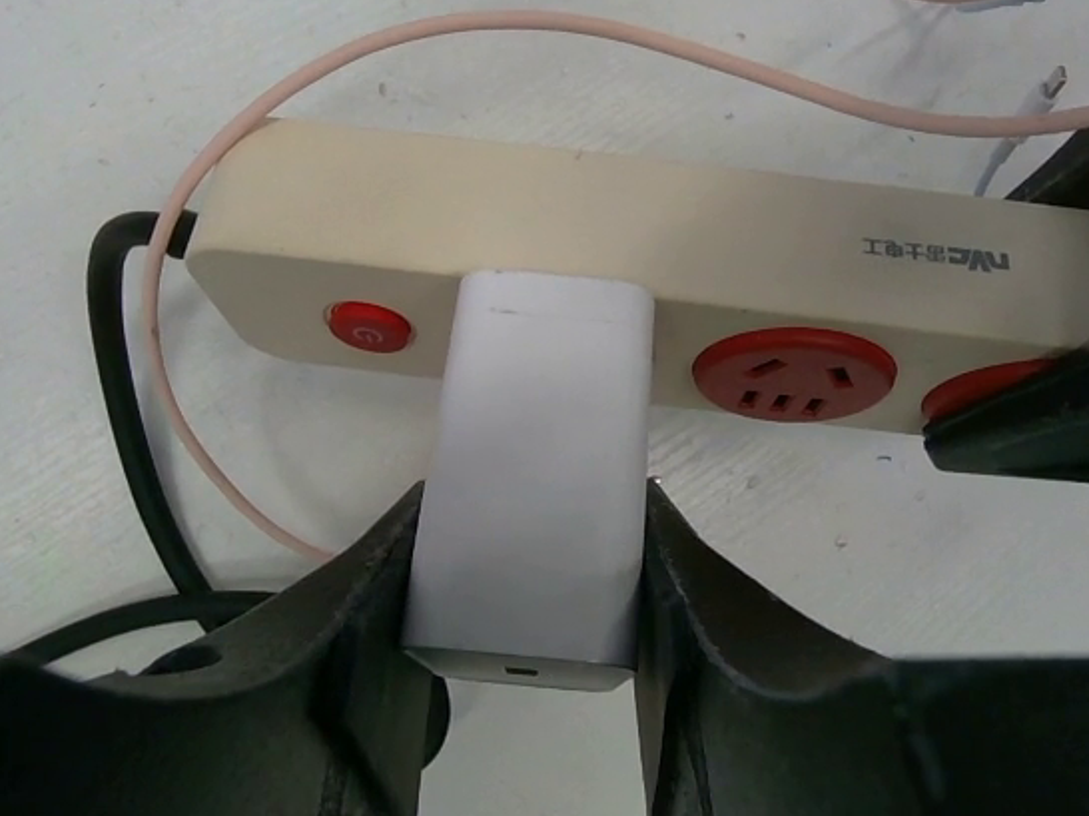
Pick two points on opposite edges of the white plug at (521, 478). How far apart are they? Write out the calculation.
Physical size ≈ 3.0 cm
Edge pixels: (431, 470), (645, 490)
Size in the image = √((645 - 431)² + (490 - 470)²) = 215 px
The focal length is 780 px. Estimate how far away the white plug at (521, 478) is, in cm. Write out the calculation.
Distance from the camera = focal length × physical size / size in the image = 780 × 3.0 / 215 = 10.9 cm
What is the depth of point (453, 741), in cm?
21.9
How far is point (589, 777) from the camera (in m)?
0.227
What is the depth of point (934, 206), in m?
0.133
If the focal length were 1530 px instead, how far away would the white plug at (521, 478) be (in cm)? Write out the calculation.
Distance from the camera = focal length × physical size / size in the image = 1530 × 3.0 / 215 = 21.3 cm
